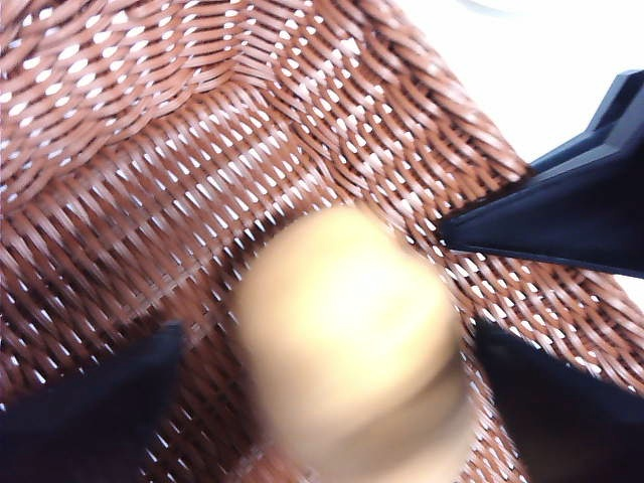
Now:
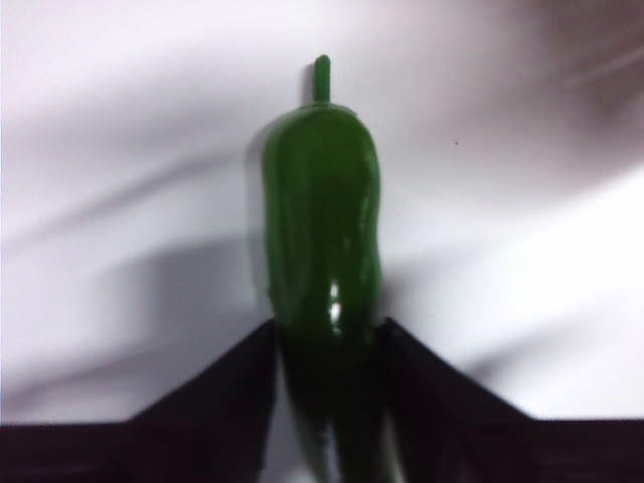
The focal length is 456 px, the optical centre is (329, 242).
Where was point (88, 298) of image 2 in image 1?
out of view
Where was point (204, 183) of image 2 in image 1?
out of view
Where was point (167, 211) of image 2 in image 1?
out of view
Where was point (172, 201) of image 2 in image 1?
out of view
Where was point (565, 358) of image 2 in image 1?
out of view
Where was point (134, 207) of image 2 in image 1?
out of view
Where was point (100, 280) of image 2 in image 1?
out of view
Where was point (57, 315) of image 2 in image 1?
out of view
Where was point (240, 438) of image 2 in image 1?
on the gripper
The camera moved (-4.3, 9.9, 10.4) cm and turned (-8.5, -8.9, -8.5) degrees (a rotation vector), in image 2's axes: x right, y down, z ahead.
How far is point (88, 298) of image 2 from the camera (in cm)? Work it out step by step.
Same point in image 1: out of view, so can't triangulate
Estimated depth ≈ 14.2 cm
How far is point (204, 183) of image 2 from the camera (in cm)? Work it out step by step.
Same point in image 1: out of view, so can't triangulate
Estimated depth ≈ 14.6 cm
